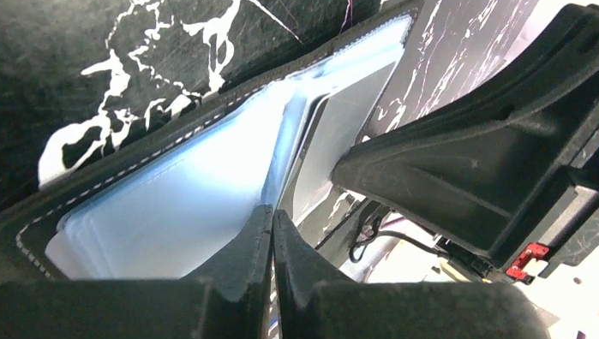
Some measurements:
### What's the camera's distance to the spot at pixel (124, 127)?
I'd estimate 8.1 cm.

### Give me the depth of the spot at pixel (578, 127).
The camera is 13.6 cm from the spot at pixel (578, 127).

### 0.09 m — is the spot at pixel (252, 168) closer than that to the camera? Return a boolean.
False

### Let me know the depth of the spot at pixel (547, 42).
Roughly 15.3 cm from the viewpoint.

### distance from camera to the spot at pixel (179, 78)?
8.6 cm, roughly.

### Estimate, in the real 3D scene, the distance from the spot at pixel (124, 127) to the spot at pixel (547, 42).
Straight line: 16.1 cm.

